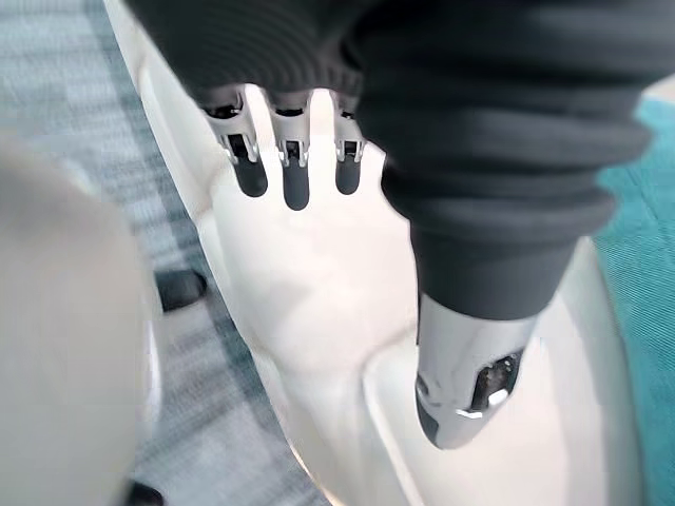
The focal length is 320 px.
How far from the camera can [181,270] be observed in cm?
58.1

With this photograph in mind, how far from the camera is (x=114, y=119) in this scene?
2.015 ft

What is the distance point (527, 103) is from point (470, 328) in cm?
3.8

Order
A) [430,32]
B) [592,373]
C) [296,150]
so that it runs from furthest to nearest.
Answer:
[592,373] → [296,150] → [430,32]

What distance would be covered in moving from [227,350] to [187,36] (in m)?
0.59

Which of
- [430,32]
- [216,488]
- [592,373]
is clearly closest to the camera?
[430,32]

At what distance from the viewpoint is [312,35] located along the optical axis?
5.4 cm

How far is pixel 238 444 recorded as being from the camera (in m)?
0.56

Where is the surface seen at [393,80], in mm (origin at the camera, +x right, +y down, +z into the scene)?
(7, -27, 49)

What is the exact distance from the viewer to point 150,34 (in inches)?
2.49

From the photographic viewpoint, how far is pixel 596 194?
5.1cm

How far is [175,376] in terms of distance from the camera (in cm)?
53.8

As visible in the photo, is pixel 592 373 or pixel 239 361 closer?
pixel 592 373

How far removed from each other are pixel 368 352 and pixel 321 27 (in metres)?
0.24

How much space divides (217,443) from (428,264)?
24.66 inches

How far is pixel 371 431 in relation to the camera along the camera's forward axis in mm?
254

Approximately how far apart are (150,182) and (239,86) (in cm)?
61.9

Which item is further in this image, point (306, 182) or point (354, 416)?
point (354, 416)

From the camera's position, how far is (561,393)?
0.754ft

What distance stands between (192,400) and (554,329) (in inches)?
21.45

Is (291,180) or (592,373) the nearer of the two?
(291,180)

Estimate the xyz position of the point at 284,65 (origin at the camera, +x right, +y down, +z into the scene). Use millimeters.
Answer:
(-12, -40, 65)

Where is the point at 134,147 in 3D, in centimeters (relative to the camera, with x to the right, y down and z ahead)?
(-40.4, -22.0, 61.3)
